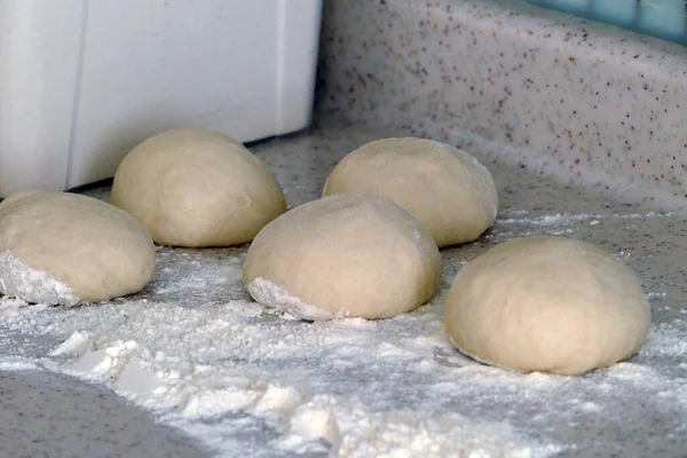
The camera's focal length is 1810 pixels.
[request] Actual length of the dough ball at [547, 307], please. In m, please. No need to be exact. Tell me briefly.
[reply] 0.11 m.
